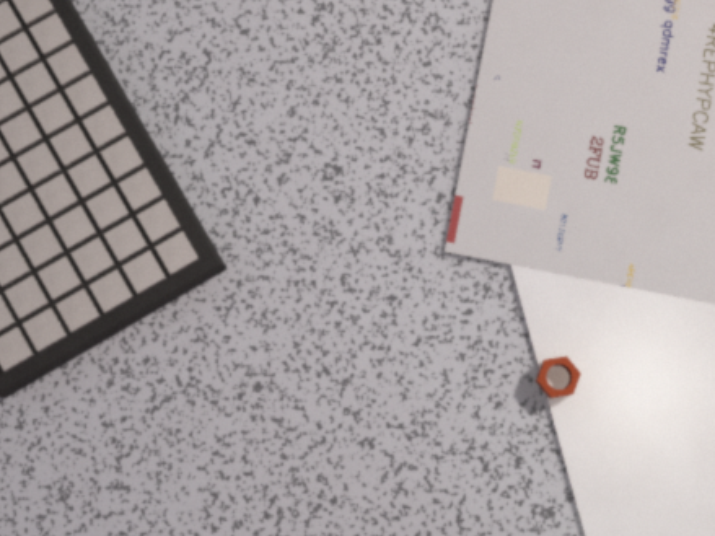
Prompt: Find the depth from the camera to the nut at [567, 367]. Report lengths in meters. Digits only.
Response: 0.646

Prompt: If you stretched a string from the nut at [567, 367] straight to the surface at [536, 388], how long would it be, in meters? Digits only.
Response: 0.021

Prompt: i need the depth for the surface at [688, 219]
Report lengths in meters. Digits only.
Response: 0.665

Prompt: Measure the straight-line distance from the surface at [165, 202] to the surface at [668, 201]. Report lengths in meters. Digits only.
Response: 0.258

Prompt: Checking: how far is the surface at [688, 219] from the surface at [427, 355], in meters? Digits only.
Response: 0.152

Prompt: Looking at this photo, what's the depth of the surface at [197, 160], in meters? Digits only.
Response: 0.680

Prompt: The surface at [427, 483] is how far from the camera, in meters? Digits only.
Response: 0.652

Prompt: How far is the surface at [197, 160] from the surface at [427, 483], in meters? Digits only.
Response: 0.204

